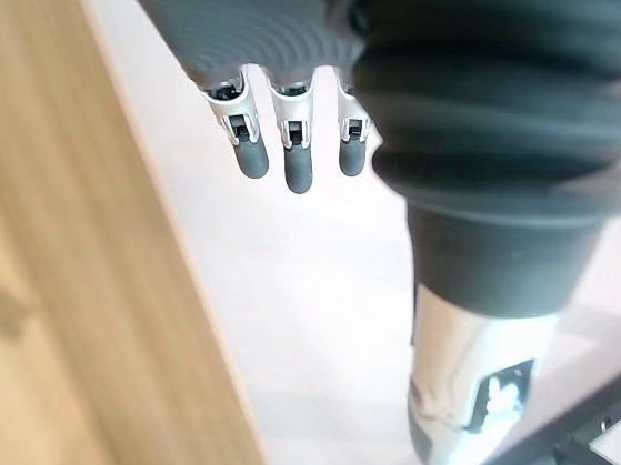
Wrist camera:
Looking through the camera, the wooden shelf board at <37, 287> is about 14.7 centimeters away.
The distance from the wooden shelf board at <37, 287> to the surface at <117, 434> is 7.6 centimeters.
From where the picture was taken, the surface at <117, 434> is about 15.8 centimeters away.
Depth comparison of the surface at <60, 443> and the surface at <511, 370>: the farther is the surface at <60, 443>.
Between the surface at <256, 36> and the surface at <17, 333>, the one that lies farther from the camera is the surface at <17, 333>.
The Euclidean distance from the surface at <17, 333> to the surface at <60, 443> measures 4.9 centimeters.
